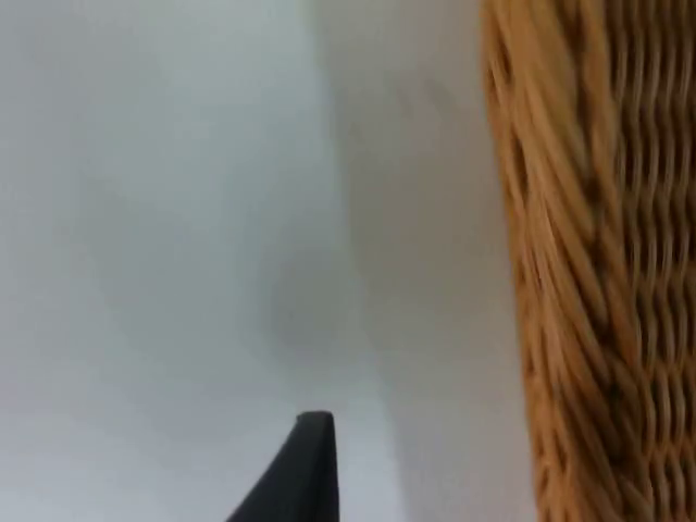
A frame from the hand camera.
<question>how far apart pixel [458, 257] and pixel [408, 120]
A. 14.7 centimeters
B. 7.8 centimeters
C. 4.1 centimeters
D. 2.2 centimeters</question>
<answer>C</answer>
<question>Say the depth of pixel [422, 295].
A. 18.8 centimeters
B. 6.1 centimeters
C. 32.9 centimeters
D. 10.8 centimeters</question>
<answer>A</answer>
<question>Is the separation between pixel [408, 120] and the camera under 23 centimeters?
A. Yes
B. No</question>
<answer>A</answer>
